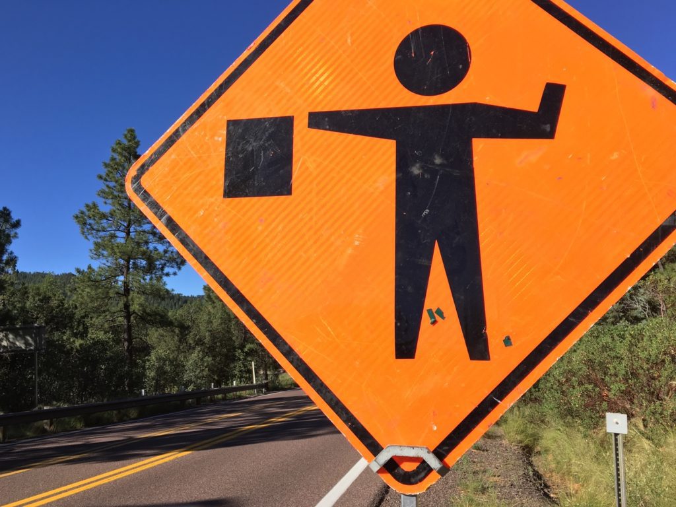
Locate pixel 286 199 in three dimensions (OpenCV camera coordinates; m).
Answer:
(-0.16, -0.17, 1.43)

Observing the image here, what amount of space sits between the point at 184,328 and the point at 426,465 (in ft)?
110

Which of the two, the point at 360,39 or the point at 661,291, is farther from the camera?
the point at 661,291

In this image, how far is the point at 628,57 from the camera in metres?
1.28

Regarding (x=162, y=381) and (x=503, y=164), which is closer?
(x=503, y=164)

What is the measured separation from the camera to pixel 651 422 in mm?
5184

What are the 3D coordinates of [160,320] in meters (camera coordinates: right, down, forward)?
(-11.06, 4.17, 27.92)

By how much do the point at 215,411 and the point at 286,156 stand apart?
15464 millimetres

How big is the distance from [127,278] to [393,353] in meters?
28.5

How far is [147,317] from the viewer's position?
27641 mm

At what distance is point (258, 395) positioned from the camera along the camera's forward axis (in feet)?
85.2

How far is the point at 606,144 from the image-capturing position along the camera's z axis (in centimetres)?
125

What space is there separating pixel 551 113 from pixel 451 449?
0.98 meters

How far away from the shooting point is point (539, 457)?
639cm

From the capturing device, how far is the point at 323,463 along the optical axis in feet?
21.6

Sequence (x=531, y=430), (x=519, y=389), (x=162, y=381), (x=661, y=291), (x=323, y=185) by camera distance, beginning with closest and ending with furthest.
1. (x=519, y=389)
2. (x=323, y=185)
3. (x=531, y=430)
4. (x=661, y=291)
5. (x=162, y=381)

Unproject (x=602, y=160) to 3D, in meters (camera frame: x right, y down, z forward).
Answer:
(0.73, -0.26, 1.24)

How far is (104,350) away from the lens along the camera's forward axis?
21.9 meters

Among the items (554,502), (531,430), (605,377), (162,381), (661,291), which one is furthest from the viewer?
(162,381)

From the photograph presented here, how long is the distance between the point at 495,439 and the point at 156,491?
5.32 meters

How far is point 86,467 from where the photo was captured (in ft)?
21.5

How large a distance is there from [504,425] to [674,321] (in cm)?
363

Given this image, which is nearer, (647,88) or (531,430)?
(647,88)
